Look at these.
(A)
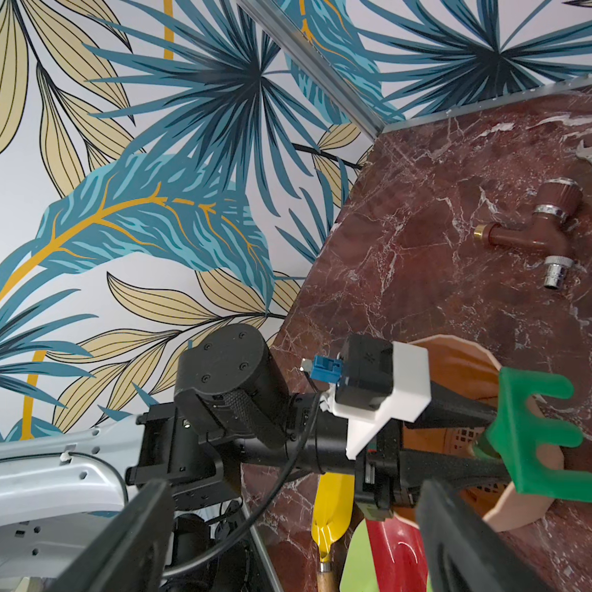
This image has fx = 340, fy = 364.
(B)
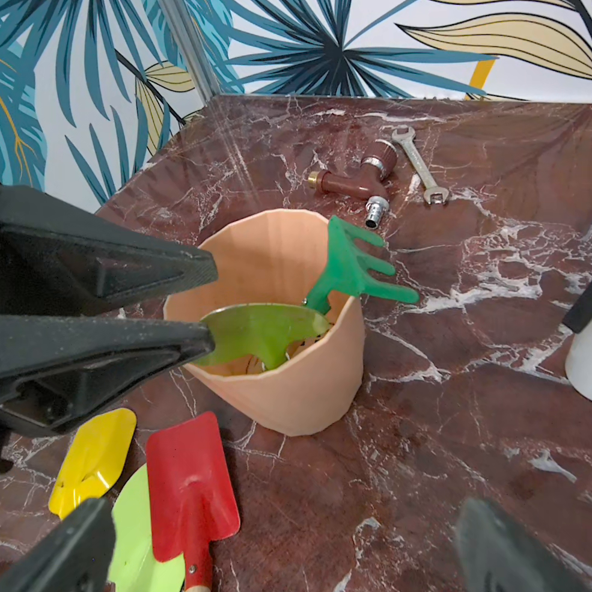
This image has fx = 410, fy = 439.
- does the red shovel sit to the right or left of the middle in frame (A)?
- Right
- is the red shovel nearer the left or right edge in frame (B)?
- Left
